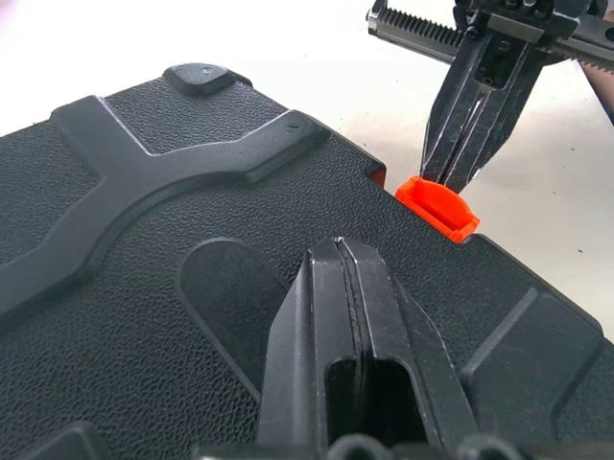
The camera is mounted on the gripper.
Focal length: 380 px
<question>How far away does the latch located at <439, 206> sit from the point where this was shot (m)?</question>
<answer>0.127</answer>
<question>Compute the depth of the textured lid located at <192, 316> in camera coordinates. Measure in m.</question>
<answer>0.095</answer>
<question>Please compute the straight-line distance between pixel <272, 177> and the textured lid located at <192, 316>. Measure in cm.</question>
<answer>5.1</answer>
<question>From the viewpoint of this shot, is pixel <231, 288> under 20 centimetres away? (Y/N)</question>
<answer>Y.</answer>
